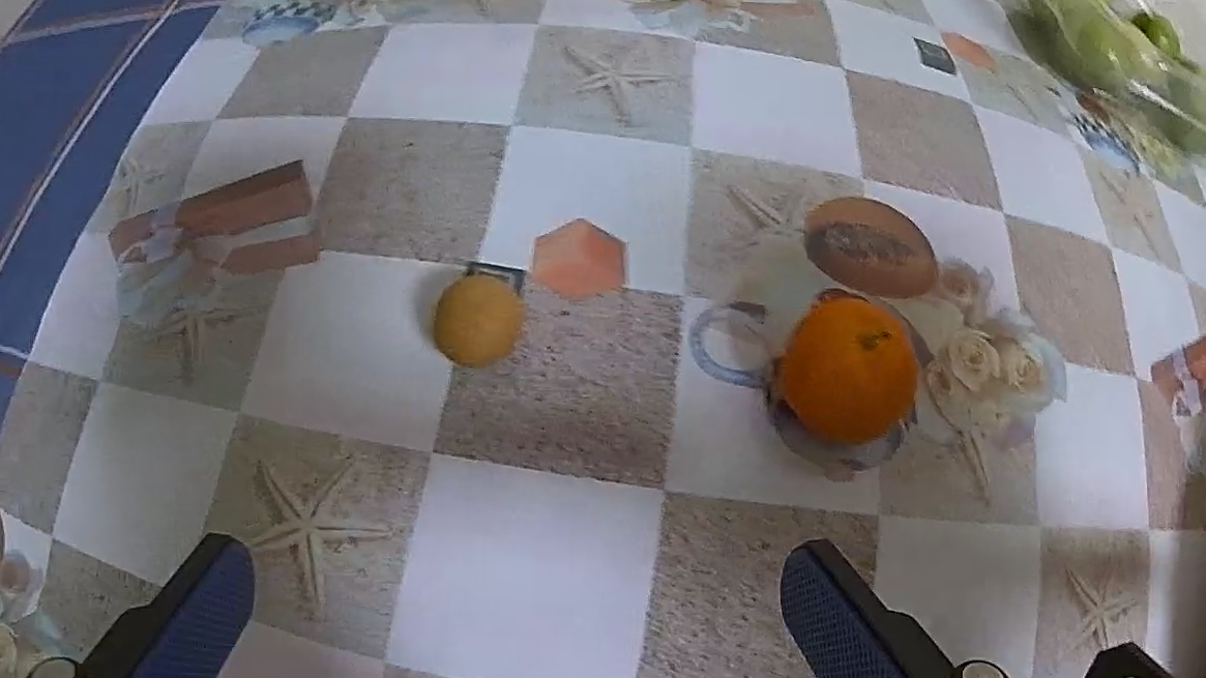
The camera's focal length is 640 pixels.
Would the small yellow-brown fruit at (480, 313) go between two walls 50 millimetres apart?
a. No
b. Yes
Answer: b.
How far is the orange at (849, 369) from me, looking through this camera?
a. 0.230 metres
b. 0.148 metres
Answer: b.
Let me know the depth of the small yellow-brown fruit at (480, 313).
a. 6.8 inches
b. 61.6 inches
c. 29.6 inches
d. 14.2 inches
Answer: a.
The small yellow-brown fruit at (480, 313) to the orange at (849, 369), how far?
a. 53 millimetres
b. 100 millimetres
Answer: b.
